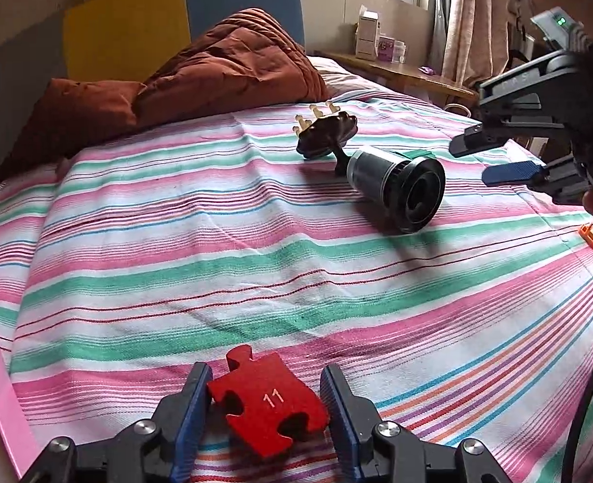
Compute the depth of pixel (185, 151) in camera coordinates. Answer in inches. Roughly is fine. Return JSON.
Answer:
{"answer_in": 11}
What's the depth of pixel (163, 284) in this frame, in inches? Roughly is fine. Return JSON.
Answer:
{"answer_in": 6}
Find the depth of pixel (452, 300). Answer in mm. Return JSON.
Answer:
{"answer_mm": 162}
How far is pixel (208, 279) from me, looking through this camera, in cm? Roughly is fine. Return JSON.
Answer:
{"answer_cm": 15}
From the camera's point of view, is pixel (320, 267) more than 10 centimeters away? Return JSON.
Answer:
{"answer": true}
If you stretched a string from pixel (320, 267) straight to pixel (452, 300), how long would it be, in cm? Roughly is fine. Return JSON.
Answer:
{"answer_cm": 9}
